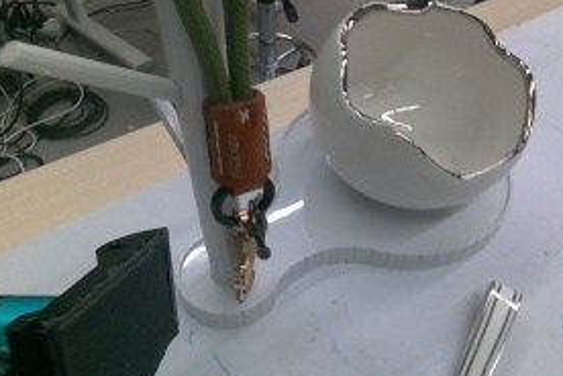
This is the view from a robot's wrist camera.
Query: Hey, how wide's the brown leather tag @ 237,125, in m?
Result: Roughly 0.020 m.
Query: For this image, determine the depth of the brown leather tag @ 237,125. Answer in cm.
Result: Roughly 14.8 cm.
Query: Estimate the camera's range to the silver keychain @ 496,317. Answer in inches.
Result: Roughly 9.3 in.
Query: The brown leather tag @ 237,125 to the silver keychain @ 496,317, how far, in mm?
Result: Roughly 171 mm.
